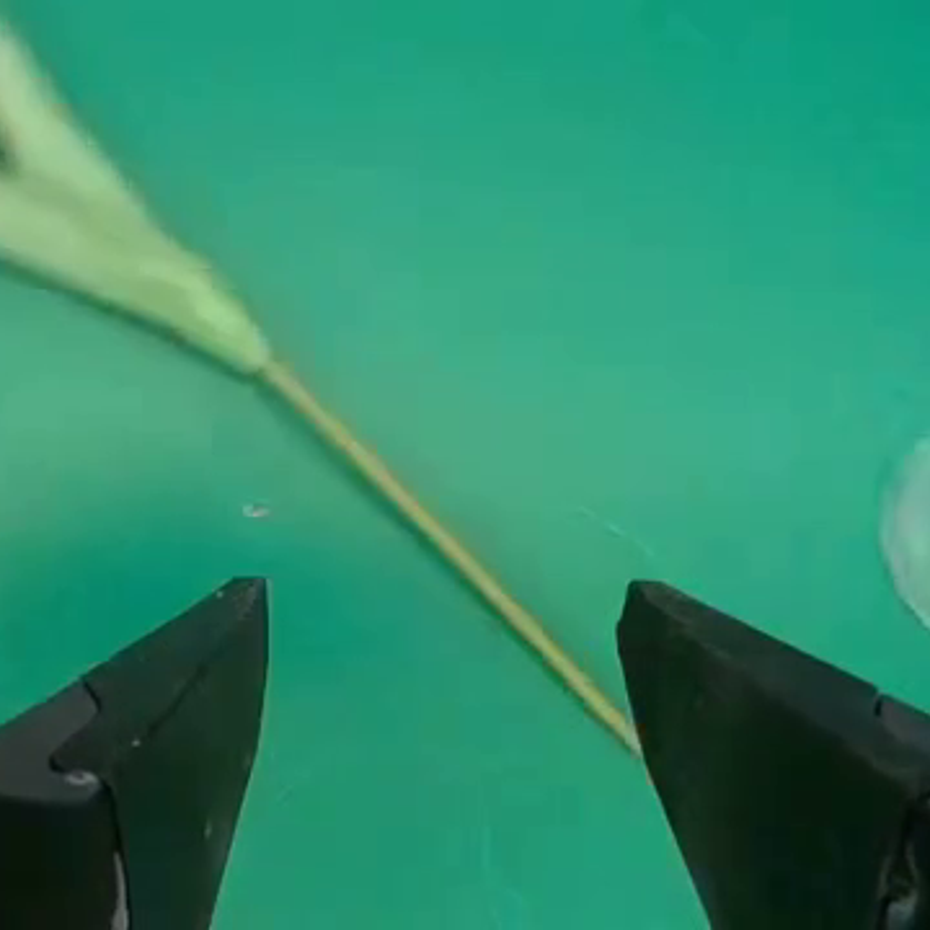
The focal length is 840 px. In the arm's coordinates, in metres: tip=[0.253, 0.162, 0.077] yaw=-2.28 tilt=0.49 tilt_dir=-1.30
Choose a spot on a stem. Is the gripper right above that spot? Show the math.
Stem: at (288, 386)
Spot straight below the gripper: (269, 571)
Offset right in the picture ≈ 0.003 m
Offset up in the picture ≈ 0.045 m
Picture right, in the arm's axes = (cos(yaw), sin(yaw)) = (cos(-2.28), sin(-2.28)) = (-0.651, -0.759)
Picture up, in the arm's axes = (-sin(yaw), cos(yaw)) = (0.759, -0.651)
Move = offset right * picture right + offset up * picture up = 0.003 * (-0.651, -0.759) + 0.045 * (0.759, -0.651) = (0.032, -0.032) m
New position = tip + move = (0.253, 0.162) + (0.032, -0.032) = (0.285, 0.130) m
Distance to move = sqrt(0.032^2 + (-0.032)^2) = 0.045 m
Lined up (within 0.02 m)? 0.045 >= 0.02, so no
